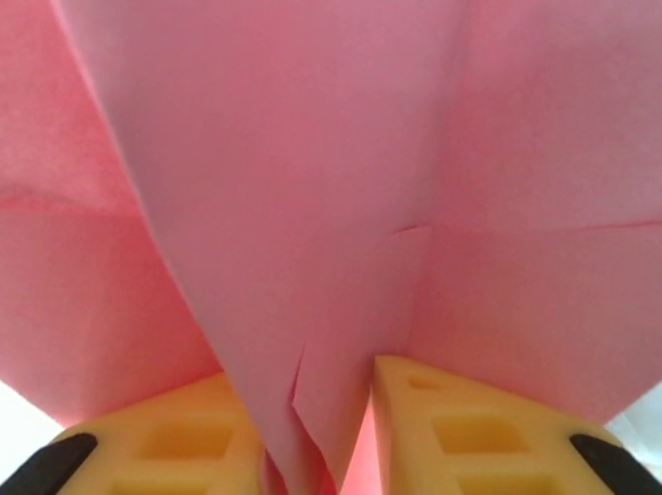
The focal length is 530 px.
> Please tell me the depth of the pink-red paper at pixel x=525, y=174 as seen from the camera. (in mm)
77
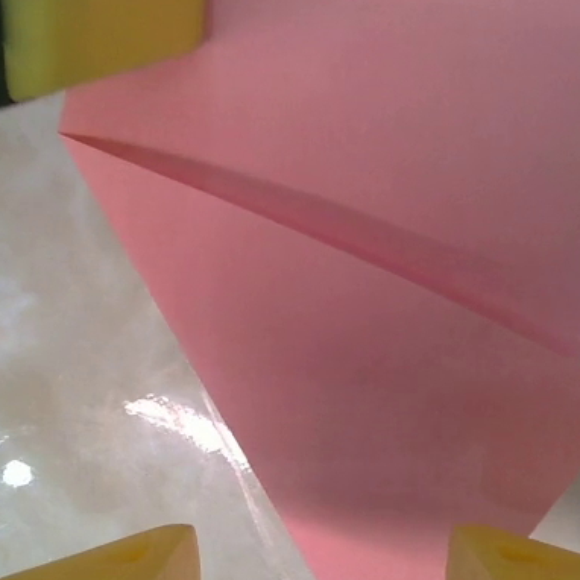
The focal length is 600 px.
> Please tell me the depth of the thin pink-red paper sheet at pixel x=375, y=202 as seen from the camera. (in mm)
114
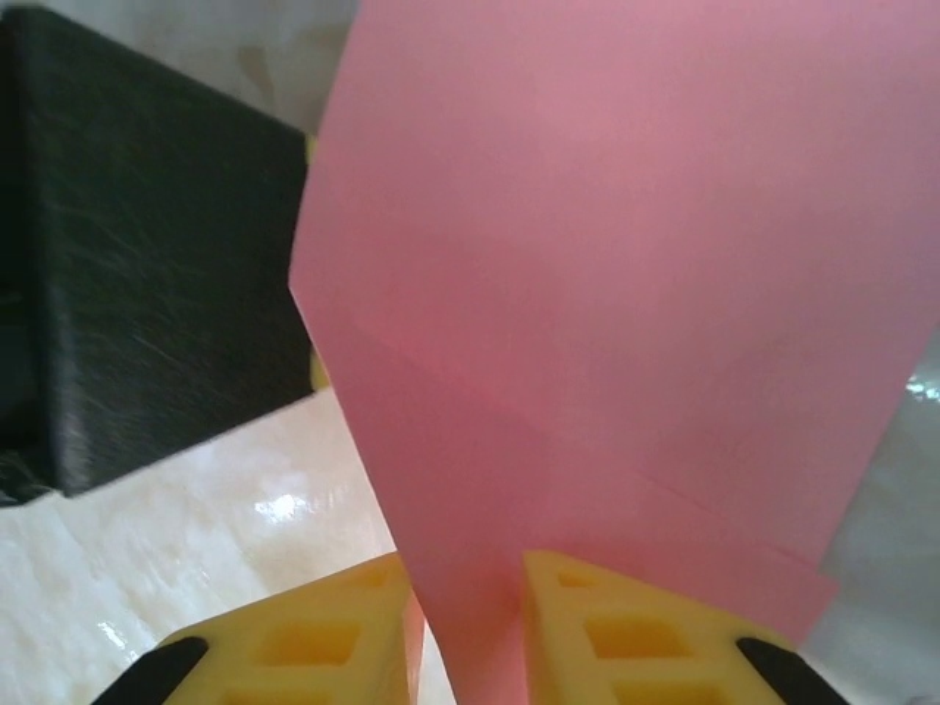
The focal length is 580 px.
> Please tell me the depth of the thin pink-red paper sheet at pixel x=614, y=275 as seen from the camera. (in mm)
99
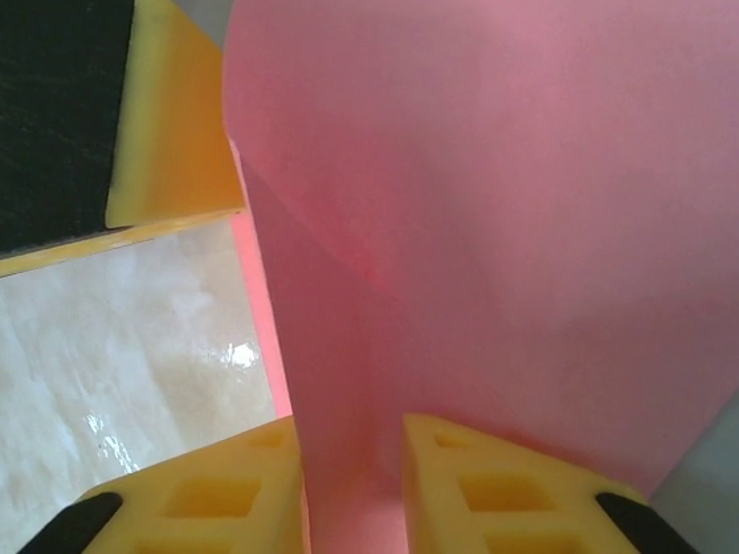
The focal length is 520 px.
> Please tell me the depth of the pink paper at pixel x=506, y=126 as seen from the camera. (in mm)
78
